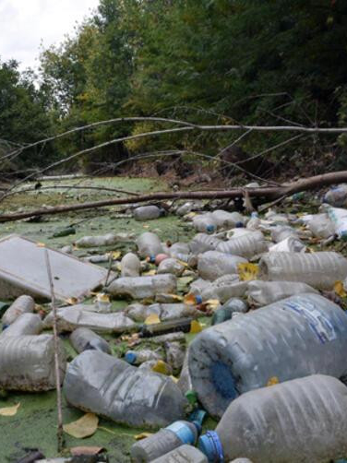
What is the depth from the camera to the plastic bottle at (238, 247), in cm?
302.9
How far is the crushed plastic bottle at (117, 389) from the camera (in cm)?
138.4
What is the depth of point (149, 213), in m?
5.098
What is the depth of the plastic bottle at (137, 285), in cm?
250.2
